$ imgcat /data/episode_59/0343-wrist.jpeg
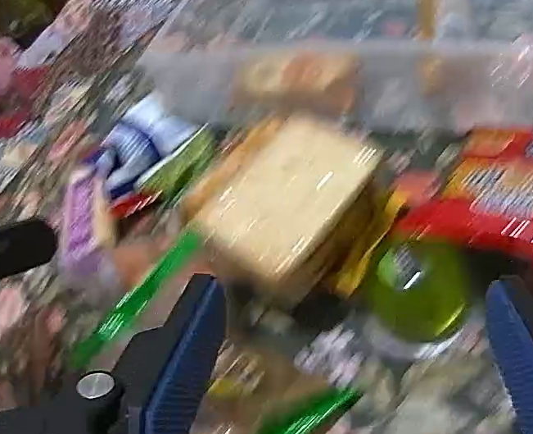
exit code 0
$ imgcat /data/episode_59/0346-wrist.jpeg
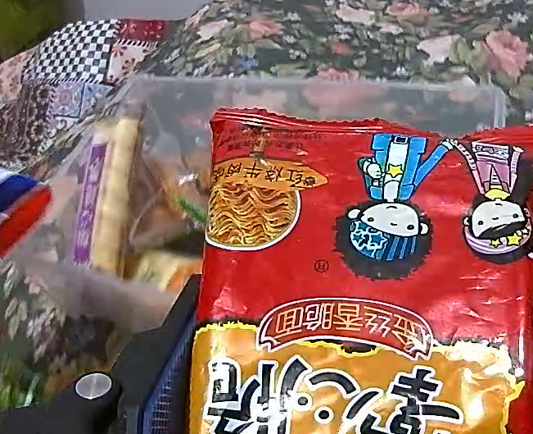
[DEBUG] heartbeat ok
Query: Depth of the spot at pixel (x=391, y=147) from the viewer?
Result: approximately 0.108 m
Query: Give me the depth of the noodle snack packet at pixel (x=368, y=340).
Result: approximately 0.088 m
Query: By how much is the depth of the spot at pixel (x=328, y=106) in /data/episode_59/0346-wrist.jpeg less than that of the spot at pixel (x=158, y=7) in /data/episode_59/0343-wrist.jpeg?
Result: 0.644 m
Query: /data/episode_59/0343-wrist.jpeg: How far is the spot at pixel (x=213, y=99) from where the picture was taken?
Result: approximately 0.329 m
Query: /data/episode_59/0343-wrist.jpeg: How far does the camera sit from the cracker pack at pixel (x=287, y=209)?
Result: approximately 0.209 m
